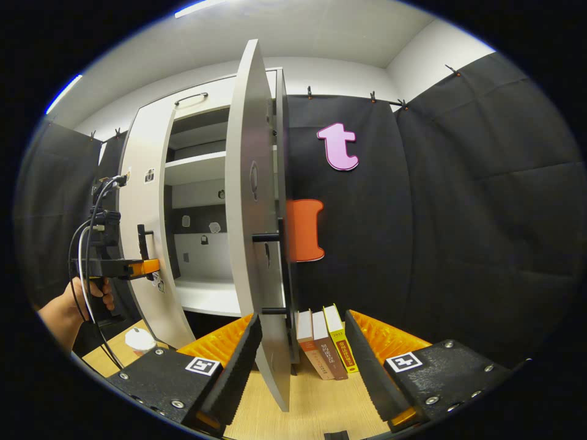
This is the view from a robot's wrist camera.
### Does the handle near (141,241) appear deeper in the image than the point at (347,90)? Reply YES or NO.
NO

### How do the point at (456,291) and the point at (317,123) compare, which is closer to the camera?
the point at (456,291)

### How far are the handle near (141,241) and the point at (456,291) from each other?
0.94 m

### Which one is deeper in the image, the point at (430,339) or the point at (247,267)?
the point at (430,339)

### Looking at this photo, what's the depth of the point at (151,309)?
0.30 m

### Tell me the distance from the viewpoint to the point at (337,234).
0.80 m

